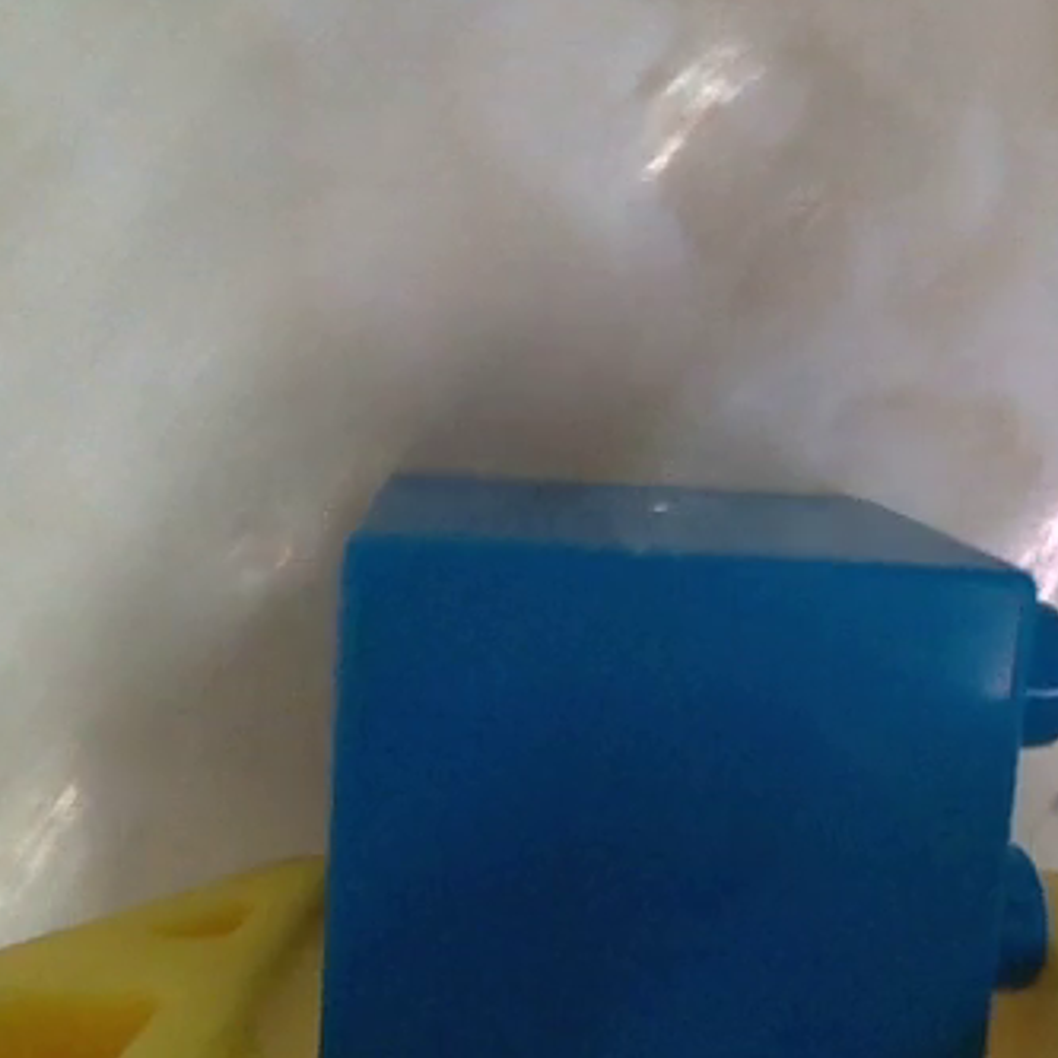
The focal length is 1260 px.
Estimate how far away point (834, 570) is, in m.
0.071
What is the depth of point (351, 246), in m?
0.093
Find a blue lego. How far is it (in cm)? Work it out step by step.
Pixel: (675, 748)
Opposite edges: (336, 784), (1009, 816)
Span in the image = √((1009 − 336)² + (816 − 784)²) = 674 px
Physical span ≈ 3.9 cm
Depth = focal length × physical span / span in the image = 1260 × 3.9 / 674 = 7.3 cm
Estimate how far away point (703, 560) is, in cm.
7.0
